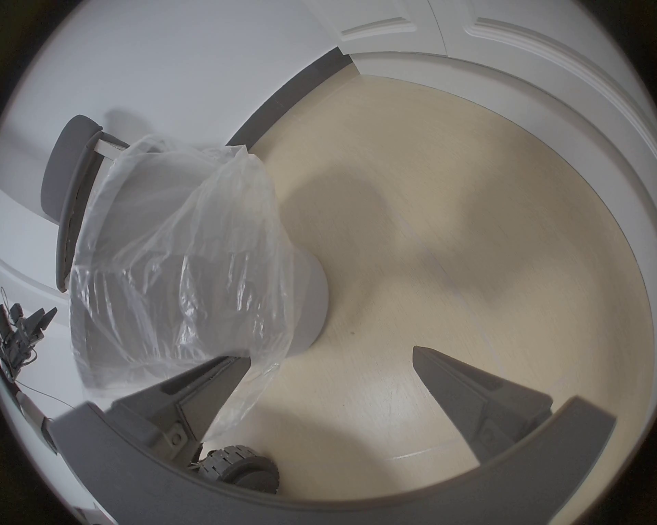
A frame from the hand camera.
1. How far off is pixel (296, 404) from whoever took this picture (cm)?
22.1 centimeters, roughly.
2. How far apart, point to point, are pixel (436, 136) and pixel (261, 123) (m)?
Looks like 0.698 meters.
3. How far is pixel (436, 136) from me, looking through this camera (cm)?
The depth is 21.5 centimeters.
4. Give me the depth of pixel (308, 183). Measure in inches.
I'd estimate 13.6 inches.
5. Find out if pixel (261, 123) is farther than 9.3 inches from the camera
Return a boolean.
True
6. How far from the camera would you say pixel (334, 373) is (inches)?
8.2 inches or so.
